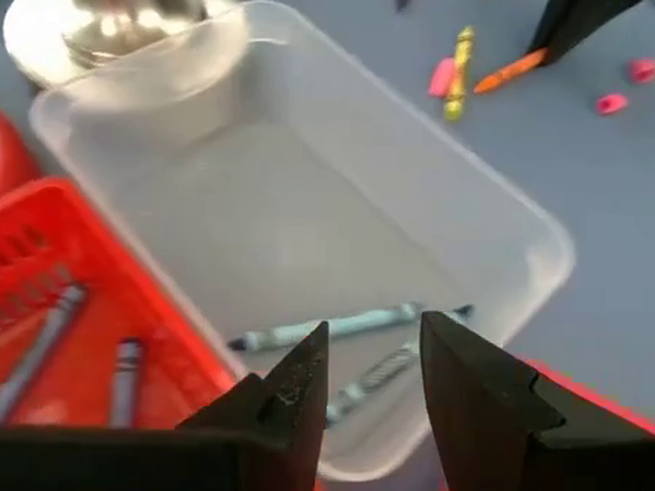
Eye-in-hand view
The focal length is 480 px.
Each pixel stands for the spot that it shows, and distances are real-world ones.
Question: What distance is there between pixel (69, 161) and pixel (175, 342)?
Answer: 7.8 centimeters

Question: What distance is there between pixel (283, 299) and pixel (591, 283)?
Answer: 16.2 centimeters

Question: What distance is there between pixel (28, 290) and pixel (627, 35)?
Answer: 43.1 centimeters

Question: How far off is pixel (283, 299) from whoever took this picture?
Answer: 22.2 centimeters

